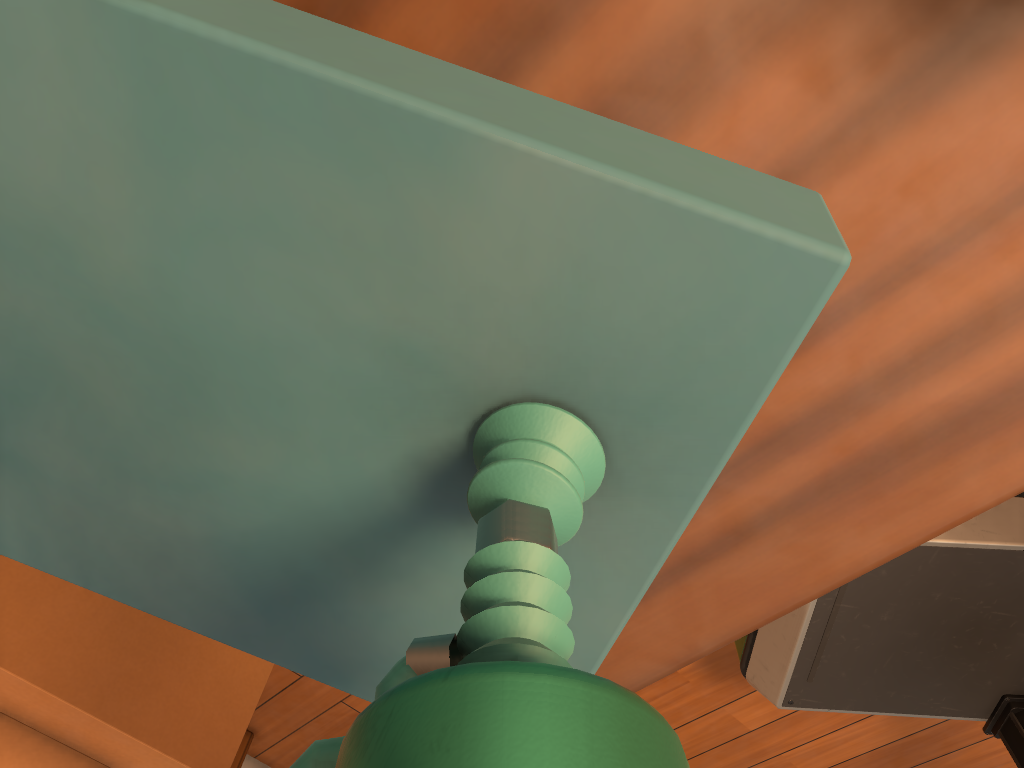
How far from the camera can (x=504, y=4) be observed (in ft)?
0.70

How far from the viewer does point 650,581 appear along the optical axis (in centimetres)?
13.8

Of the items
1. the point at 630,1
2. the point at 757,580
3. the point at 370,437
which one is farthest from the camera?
the point at 757,580

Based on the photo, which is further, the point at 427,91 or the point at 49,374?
the point at 49,374

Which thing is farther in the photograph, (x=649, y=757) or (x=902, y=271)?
(x=902, y=271)

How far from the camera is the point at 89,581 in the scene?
18.8 centimetres

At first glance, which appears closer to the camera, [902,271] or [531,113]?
[531,113]

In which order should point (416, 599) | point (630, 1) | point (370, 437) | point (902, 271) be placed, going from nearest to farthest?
1. point (370, 437)
2. point (416, 599)
3. point (630, 1)
4. point (902, 271)

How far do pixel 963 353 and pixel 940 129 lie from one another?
90 mm

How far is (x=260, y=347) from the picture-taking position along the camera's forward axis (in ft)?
0.42

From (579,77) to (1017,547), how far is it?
1072 mm

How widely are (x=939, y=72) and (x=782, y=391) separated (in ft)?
0.41

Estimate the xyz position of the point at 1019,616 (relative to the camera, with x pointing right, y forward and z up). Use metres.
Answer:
(0.776, 1.028, -0.356)

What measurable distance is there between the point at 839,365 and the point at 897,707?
46.14 inches

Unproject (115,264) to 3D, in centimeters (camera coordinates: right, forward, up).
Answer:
(-7.5, 12.7, 2.3)

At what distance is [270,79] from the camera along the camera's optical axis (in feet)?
0.33

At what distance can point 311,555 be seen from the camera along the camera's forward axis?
159mm

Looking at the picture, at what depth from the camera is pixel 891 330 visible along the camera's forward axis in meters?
0.26

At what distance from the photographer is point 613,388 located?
11.5 centimetres

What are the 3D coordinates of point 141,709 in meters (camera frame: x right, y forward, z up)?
(-0.462, 0.838, -0.406)

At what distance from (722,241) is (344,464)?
0.09 m

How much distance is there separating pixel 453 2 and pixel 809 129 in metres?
0.12

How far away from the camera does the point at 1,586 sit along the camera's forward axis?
80.7 cm
